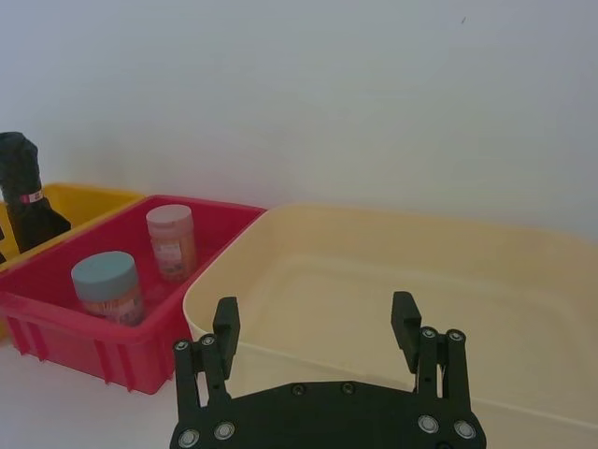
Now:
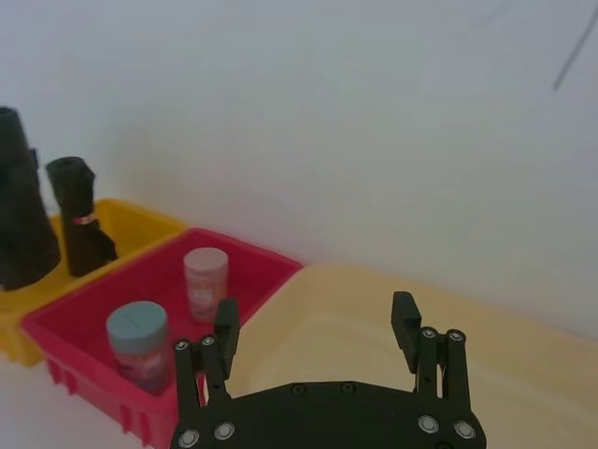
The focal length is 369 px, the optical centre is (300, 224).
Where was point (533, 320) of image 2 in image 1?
[490, 219]
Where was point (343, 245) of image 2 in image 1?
[304, 184]
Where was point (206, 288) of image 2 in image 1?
[172, 242]
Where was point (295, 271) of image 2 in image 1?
[259, 215]
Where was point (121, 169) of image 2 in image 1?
[66, 150]
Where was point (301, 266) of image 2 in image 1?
[264, 210]
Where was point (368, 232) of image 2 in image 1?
[326, 165]
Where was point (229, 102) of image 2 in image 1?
[170, 56]
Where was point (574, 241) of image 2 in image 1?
[514, 134]
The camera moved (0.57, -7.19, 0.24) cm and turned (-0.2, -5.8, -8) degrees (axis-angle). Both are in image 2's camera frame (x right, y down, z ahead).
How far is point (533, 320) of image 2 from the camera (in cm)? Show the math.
Same point in image 1: (490, 219)
Lens distortion: small
With the camera's turn undone = (490, 219) rotated by (0.2, 5.8, 8) degrees = (539, 248)
Disparity in y = 248 - 320 = -72 px
Pixels from centre = 248 - 224 = 24 px
Depth = (focal length · move down - pixels from centre · move ahead) / disparity = (369 · (-7.19) - 24 · 0.24) / (-72) = (-2653.11 - 5.76) / (-72) = -2658.87 / (-72) = 36.9 cm
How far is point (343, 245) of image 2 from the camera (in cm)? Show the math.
Same point in image 1: (304, 184)
Lens distortion: small
With the camera's turn undone = (304, 184) rotated by (0.2, 5.8, 8) degrees = (347, 186)
Disparity in y = 186 - 245 = -59 px
Pixels from centre = 186 - 224 = -38 px
Depth = (focal length · move down - pixels from centre · move ahead) / disparity = (369 · (-7.19) - (-38) · 0.24) / (-59) = (-2653.11 - (-9.12)) / (-59) = -2643.99 / (-59) = 44.8 cm
